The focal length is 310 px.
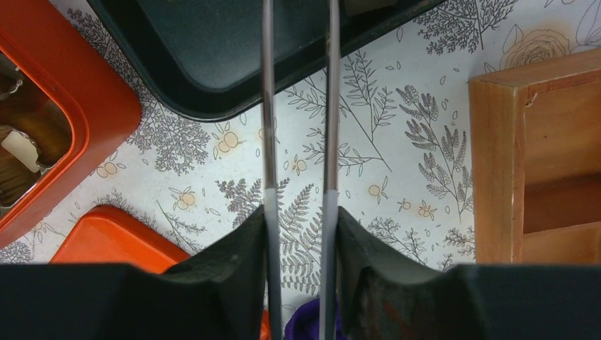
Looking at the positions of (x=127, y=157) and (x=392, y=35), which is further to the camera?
(x=127, y=157)

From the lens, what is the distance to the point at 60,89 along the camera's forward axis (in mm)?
152

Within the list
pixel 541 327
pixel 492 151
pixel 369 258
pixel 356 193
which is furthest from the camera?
pixel 356 193

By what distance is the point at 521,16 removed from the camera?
17.6cm

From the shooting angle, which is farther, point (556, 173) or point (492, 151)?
point (556, 173)

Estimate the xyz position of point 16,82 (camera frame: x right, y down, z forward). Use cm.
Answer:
(-15.6, -5.0, 16.5)

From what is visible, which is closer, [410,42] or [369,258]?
[369,258]

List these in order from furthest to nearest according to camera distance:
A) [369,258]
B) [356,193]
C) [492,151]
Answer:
[356,193] > [492,151] > [369,258]

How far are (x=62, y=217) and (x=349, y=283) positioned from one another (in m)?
0.26

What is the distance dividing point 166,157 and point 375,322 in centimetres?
20.0

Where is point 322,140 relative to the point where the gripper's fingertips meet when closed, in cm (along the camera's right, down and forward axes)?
(1.4, -4.1, 6.1)

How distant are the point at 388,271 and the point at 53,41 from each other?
20.6cm

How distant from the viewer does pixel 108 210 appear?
0.766ft

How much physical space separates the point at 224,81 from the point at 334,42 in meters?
0.10

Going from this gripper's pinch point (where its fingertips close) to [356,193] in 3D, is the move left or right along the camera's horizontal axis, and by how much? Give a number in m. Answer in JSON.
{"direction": "right", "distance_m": 0.039}

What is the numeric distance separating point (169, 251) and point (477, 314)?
0.825 feet

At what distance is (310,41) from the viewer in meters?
0.19

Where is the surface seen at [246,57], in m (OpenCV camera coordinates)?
(-0.035, -0.073, 0.191)

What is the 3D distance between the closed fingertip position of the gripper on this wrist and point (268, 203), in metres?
0.03

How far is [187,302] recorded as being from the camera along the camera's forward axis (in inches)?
1.90

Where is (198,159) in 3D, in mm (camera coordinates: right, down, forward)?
(-76, -10, 220)

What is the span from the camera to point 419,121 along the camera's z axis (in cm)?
20.2

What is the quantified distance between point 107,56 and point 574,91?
29.5 centimetres

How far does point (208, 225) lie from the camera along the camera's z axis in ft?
0.79

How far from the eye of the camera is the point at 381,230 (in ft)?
0.77

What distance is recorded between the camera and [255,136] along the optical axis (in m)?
0.21

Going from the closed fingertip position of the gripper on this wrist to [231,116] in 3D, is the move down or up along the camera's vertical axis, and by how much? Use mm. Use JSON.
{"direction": "up", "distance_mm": 52}
